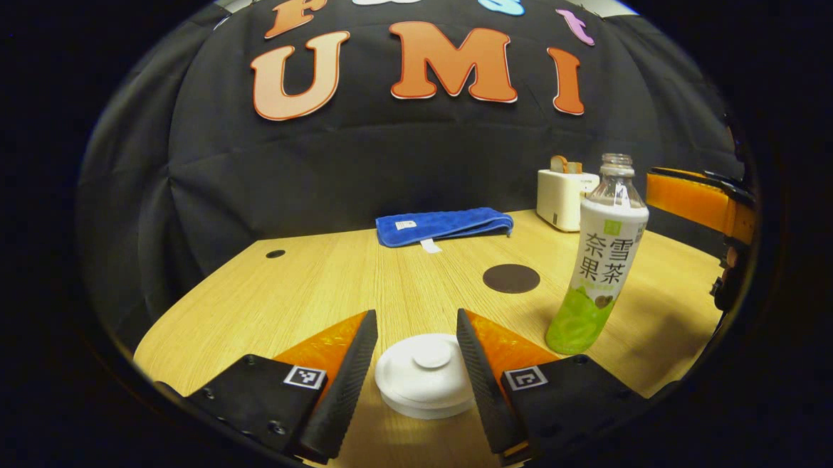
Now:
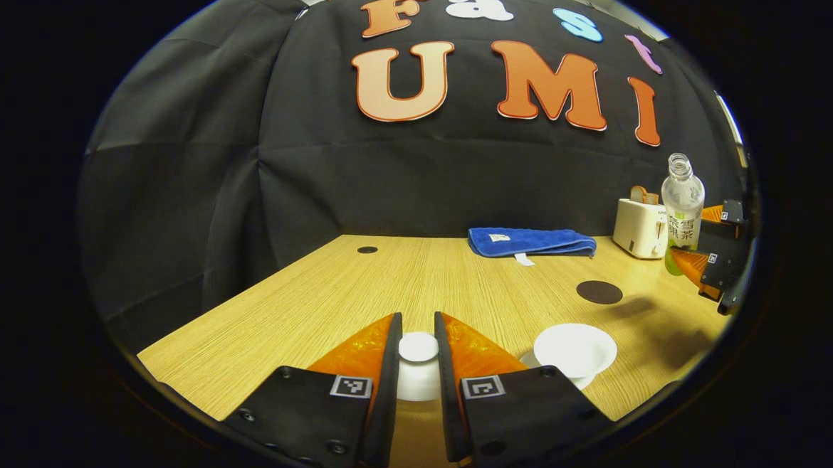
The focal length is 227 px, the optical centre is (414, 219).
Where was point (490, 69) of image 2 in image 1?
[387, 52]
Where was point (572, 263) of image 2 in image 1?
[484, 245]
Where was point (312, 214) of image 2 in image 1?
[225, 224]
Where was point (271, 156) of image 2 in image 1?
[180, 172]
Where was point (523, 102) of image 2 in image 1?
[420, 81]
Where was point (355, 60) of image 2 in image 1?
[254, 63]
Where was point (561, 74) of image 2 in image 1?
[465, 49]
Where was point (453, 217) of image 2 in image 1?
[362, 208]
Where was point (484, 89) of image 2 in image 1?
[379, 74]
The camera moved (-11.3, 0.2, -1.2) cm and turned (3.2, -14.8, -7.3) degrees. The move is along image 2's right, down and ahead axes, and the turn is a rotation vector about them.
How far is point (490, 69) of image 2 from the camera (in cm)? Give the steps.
Same point in image 1: (387, 52)
Lens distortion: too large to triangulate
Depth ~ 49.7 cm
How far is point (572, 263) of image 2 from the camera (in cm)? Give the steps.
Same point in image 1: (484, 245)
Lens distortion: too large to triangulate
Depth ~ 45.6 cm
